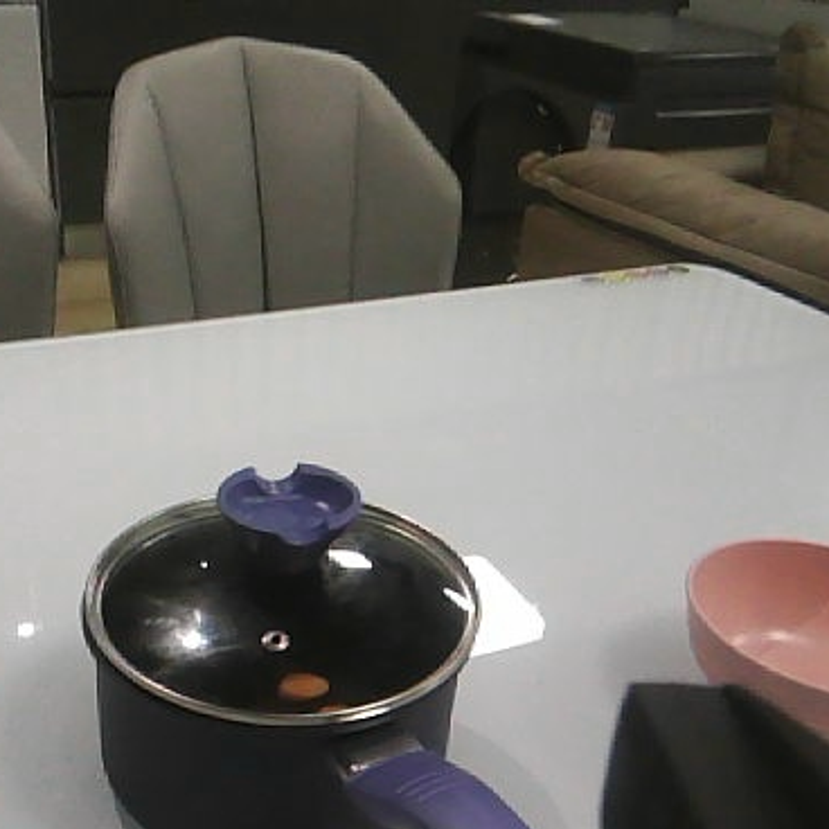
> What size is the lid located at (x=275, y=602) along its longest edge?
16.9 centimeters.
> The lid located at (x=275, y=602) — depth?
46.1 centimeters.
